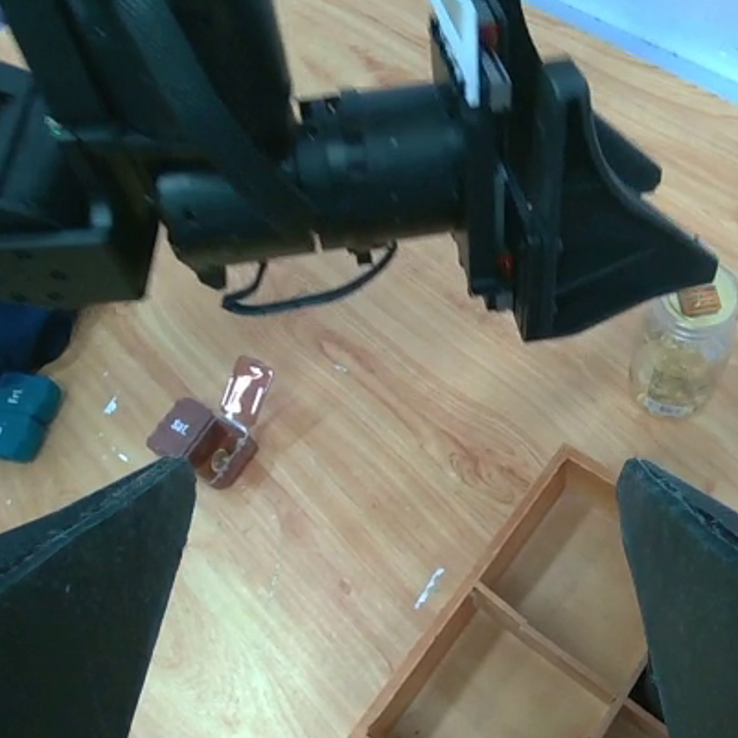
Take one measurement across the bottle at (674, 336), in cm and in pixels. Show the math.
Physical size ~ 4.6 cm
Edge pixels: (641, 328), (731, 351)
Apparent size = sqrt((731 - 641)**2 + (351 - 328)**2) = 93 px
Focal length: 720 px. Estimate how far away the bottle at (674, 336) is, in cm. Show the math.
Depth = focal length * physical size / apparent size = 720 * 4.6 / 93 = 35.6 cm
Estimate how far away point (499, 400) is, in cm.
44.4
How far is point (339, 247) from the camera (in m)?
0.27
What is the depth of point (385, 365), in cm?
46.7
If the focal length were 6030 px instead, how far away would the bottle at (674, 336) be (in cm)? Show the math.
Depth = focal length * physical size / apparent size = 6030 * 4.6 / 93 = 298.3 cm
